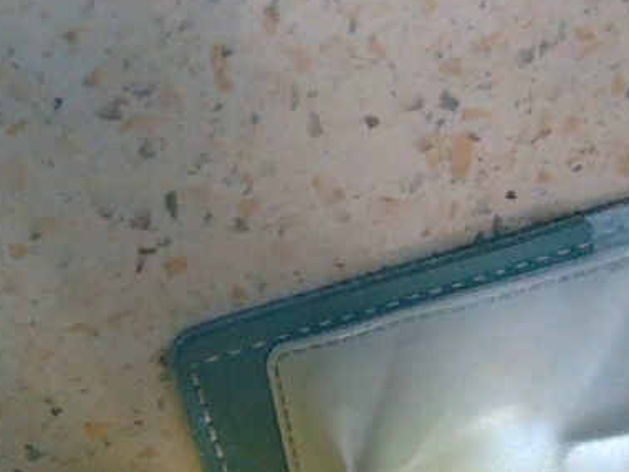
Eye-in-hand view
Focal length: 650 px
Q1. Depth to the spot at pixel <143, 429>, please. In centimeters, please. Digits only.
A1. 8.2

Q2. please estimate depth for the spot at pixel <151, 259>
In centimeters, please. Digits only.
A2. 7.6

Q3. the depth at the spot at pixel <75, 211> (centimeters)? Digits only.
A3. 7.1

